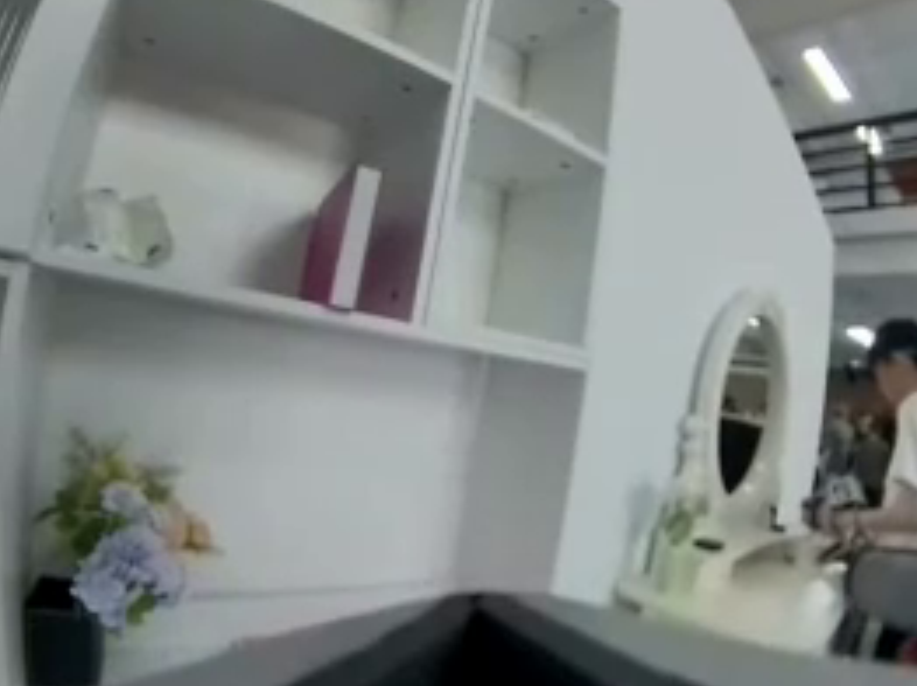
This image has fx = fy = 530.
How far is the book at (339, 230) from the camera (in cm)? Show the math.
Real span ≈ 15.9 cm
Opposite edges: (326, 307), (351, 169)
Span in pixels = √((351 - 326)² + (307 - 169)²) = 140 px
Distance from the camera = focal length · real span / span in pixels = 530 · 15.9 / 140 = 60.2 cm
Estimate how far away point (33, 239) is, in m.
0.389
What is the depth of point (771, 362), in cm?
160.1
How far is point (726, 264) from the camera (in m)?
1.422
